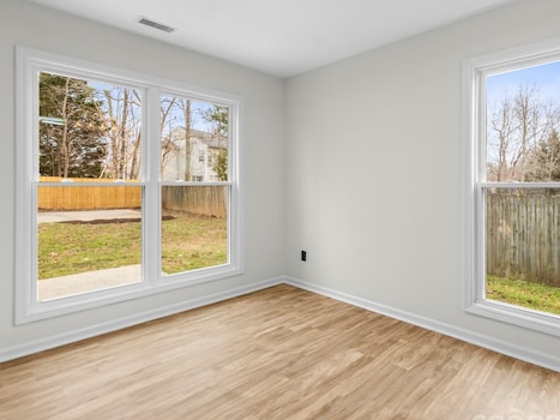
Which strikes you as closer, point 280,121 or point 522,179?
point 522,179

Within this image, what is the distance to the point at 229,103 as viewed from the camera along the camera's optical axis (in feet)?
13.0

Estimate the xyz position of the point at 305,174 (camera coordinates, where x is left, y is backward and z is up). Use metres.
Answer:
(-0.33, -4.21, 0.45)

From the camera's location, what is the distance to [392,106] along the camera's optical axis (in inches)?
127

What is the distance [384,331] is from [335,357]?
0.65 m

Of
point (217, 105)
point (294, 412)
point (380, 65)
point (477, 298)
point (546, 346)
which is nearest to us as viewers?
point (294, 412)

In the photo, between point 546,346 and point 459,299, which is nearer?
point 546,346

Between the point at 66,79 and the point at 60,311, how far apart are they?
1.90 m

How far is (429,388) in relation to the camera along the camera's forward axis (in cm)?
213

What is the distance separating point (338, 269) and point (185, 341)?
70.6 inches

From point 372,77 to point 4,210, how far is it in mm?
3357

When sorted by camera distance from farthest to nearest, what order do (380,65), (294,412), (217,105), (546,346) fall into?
1. (217,105)
2. (380,65)
3. (546,346)
4. (294,412)

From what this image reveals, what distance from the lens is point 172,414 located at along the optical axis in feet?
6.47

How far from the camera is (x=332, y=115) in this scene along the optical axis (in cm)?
382

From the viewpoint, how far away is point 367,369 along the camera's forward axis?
7.82 feet

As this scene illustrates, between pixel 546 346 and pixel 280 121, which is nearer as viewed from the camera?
pixel 546 346

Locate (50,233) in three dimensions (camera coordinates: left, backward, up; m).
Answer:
(1.86, -2.89, -0.18)

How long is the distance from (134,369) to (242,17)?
9.30 feet

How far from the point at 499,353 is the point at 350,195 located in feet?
6.34

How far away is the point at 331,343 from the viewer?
277 cm

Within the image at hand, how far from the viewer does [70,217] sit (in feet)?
9.76

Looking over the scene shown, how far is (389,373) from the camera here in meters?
2.31

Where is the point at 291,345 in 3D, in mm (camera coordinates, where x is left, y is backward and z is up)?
(-106, -2761, -1084)
